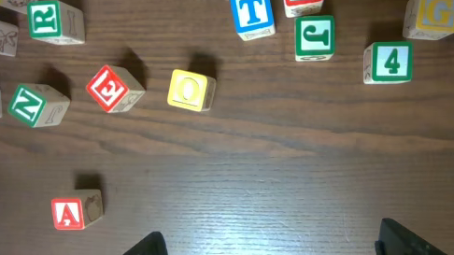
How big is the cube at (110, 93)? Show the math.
Physical size ~ 3.8 cm
Endpoints: (100, 104), (130, 74)
Size in the image = sqrt((130 - 100)**2 + (104 - 74)**2) = 42 px
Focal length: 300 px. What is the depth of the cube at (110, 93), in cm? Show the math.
Depth = focal length * physical size / size in the image = 300 * 3.8 / 42 = 27.1 cm
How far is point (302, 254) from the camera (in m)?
0.288
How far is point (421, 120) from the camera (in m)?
0.263
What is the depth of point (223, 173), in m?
0.287
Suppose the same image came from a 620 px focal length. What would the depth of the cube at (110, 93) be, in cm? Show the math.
Depth = focal length * physical size / size in the image = 620 * 3.8 / 42 = 56.1 cm
